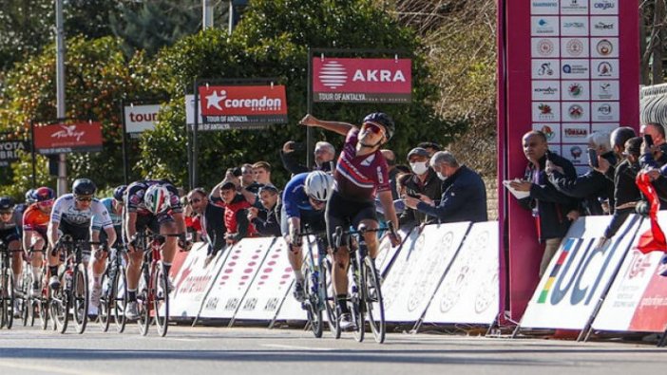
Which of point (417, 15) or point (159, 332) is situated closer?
point (159, 332)

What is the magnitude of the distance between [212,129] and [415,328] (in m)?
12.7

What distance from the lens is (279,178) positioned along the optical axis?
33.2m

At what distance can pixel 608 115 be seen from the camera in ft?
55.8

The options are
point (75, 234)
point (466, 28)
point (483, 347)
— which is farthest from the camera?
point (466, 28)

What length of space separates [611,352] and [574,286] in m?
2.39

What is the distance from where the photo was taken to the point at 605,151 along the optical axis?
16359mm

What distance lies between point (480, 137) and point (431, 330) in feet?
52.4

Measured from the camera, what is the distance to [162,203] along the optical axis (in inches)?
770

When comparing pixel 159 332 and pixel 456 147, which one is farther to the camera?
pixel 456 147

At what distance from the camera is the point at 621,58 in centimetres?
1697

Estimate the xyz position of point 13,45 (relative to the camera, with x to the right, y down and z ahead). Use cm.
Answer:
(-1375, -613, 7831)

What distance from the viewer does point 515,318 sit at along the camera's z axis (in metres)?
16.5

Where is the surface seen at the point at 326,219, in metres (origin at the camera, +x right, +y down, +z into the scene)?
(-0.06, 0.28, 15.62)

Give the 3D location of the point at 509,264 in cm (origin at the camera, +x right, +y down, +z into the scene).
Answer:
(161, 70, 1667)

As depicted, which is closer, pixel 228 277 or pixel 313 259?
pixel 313 259

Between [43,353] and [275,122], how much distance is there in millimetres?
15856

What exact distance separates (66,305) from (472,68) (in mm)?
12479

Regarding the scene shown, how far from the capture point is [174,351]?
1386cm

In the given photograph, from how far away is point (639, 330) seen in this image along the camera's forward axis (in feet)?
46.8

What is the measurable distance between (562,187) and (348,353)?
3.83 meters

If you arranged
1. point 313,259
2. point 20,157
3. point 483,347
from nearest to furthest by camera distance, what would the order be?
point 483,347
point 313,259
point 20,157

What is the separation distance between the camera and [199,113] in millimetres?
30281
